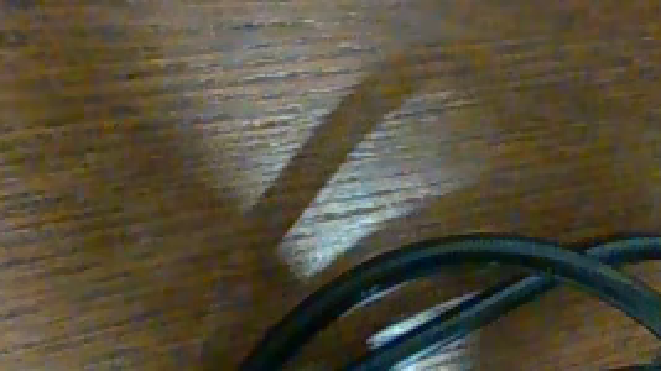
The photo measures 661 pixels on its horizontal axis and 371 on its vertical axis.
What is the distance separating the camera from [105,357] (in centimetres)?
8.2

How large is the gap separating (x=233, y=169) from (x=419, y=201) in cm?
2.2

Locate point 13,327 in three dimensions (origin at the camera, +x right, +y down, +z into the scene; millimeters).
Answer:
(-30, 14, 77)

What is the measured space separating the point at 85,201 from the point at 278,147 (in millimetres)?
19

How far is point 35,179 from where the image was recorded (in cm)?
7.2

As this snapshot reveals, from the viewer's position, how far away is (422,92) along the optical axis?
83 millimetres

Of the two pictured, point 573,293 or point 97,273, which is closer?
point 97,273

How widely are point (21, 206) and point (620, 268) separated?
0.074 metres

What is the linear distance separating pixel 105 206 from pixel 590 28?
55 mm

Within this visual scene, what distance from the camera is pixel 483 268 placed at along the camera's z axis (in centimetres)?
9.6

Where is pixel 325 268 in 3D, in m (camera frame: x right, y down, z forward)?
(0.000, 0.009, 0.087)

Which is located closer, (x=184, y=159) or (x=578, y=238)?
(x=184, y=159)

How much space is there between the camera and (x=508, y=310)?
3.89 inches

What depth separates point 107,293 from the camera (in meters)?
0.079

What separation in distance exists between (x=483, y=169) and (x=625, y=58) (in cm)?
2.1

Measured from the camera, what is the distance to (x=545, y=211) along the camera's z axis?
0.315ft

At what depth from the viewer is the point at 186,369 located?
86 mm

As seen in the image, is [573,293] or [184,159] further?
[573,293]

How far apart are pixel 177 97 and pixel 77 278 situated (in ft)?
0.065

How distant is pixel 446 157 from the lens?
0.288 ft

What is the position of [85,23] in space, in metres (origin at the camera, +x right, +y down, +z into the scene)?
(-0.021, -0.014, 0.069)
